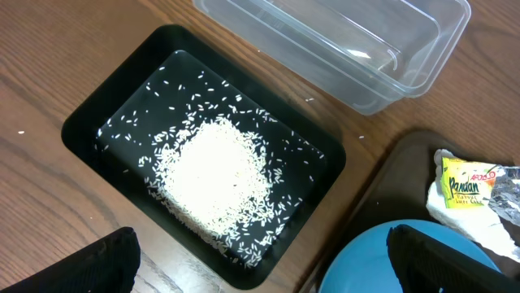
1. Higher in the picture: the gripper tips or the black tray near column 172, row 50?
the black tray near column 172, row 50
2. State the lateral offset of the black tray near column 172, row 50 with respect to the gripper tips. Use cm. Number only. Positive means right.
-11.7
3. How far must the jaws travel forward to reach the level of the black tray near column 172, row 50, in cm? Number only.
29.2
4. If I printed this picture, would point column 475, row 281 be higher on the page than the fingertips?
no
